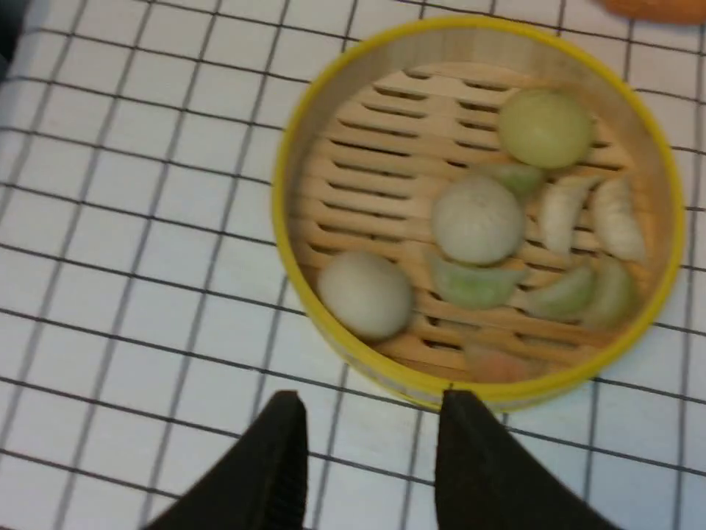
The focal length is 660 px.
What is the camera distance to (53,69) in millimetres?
464

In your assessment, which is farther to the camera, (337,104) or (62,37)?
(62,37)

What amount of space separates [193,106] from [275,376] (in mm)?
192

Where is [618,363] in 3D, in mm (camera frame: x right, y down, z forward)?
(152, 56, 378)

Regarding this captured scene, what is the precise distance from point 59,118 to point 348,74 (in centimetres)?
20.0

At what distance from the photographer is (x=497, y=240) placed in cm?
36.4

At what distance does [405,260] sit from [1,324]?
24.9cm

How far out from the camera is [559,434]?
1.204 ft

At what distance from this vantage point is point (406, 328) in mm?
375

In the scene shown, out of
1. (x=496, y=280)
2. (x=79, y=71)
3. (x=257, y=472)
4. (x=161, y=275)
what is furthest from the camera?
(x=79, y=71)

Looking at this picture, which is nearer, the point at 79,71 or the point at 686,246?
the point at 686,246

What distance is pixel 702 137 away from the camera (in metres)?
0.417

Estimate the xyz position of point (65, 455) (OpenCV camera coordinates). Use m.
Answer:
(-0.164, 0.109, 0.382)

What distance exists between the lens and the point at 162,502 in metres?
0.370

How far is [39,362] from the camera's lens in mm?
400

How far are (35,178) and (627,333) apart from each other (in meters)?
0.373

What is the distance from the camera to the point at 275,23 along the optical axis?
465 mm

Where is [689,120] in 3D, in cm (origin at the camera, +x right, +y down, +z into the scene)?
(21.3, -9.2, 42.1)

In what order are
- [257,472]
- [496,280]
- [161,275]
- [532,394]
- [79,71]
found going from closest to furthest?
1. [257,472]
2. [532,394]
3. [496,280]
4. [161,275]
5. [79,71]

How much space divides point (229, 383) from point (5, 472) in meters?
0.136

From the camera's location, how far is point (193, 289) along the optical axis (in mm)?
408

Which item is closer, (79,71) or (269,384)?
(269,384)

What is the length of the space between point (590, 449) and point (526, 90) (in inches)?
8.33
